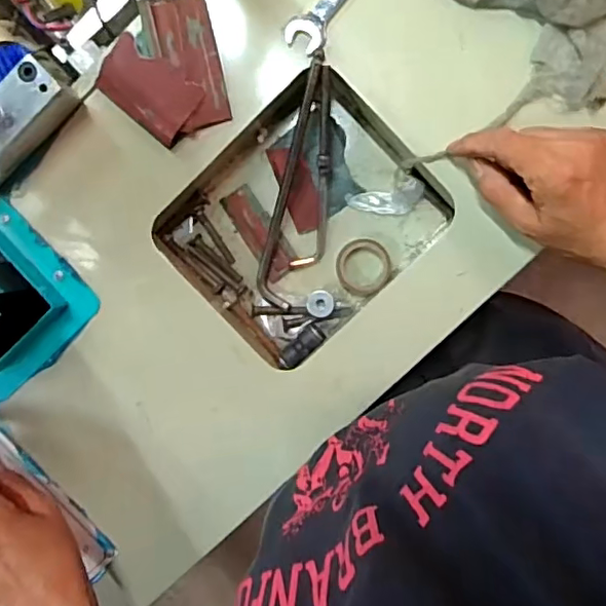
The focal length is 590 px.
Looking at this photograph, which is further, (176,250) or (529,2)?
(176,250)

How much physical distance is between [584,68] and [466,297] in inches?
7.26

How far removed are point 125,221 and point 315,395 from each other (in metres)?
0.200

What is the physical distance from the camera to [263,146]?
49.6 centimetres

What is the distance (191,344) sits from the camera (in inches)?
18.16

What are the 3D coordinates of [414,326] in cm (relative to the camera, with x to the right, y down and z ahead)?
(8.6, 1.8, 45.4)

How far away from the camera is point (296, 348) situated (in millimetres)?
493

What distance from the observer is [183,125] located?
43.5cm

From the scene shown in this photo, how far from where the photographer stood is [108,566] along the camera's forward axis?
47.8 cm

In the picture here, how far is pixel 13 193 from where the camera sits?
0.458 meters

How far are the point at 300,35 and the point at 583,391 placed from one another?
318 millimetres

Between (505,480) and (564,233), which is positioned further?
(564,233)

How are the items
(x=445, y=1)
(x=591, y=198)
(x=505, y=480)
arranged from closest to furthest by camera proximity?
(x=505, y=480) → (x=591, y=198) → (x=445, y=1)

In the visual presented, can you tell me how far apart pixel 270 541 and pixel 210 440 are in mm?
124

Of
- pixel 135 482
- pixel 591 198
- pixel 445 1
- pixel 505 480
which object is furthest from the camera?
pixel 135 482

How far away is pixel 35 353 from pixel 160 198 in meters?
0.160

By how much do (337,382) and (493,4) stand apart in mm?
298

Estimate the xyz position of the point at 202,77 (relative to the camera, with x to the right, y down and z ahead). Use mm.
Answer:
(-74, -167, 434)

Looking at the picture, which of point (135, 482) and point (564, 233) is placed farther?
point (135, 482)

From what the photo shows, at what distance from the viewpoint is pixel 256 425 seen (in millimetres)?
466

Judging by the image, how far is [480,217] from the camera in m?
0.439

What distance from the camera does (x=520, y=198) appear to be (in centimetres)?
40.5

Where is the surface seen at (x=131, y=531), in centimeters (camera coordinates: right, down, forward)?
(-13.8, 18.5, 47.5)
